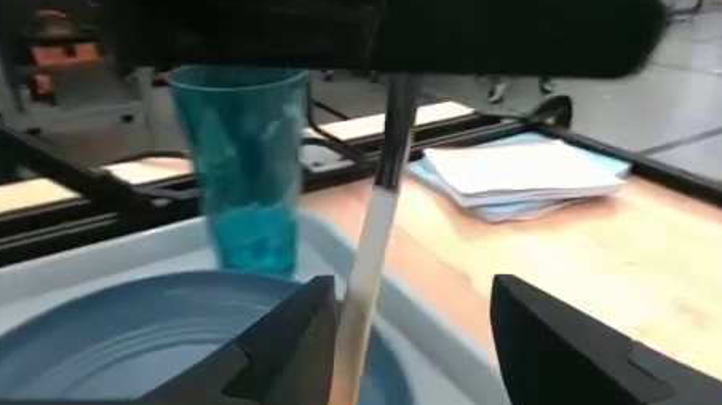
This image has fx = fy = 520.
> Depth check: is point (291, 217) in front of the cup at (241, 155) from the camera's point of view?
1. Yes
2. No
2
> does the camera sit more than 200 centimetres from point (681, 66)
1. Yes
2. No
1
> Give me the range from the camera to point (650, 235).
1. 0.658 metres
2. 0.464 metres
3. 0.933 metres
2
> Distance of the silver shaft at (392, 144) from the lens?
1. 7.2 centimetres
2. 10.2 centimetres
2
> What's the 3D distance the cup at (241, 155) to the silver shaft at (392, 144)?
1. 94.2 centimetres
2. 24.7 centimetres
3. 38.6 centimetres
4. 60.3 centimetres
2
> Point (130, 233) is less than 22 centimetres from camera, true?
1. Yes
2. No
2
